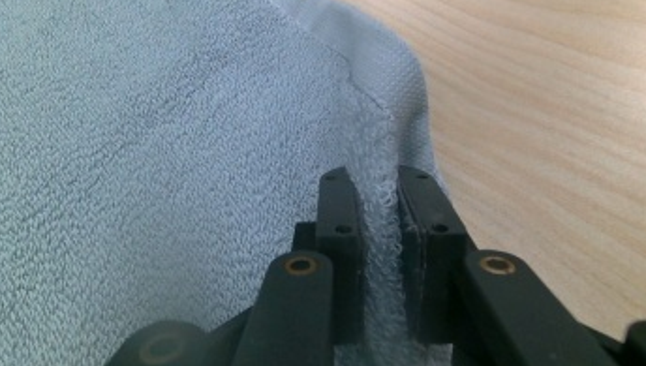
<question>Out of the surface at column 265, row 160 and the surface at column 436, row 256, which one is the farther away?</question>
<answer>the surface at column 265, row 160</answer>
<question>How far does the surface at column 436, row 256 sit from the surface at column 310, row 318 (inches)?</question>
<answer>Roughly 1.1 in.</answer>
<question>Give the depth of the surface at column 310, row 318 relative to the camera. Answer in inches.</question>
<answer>Estimated at 2.3 in.</answer>
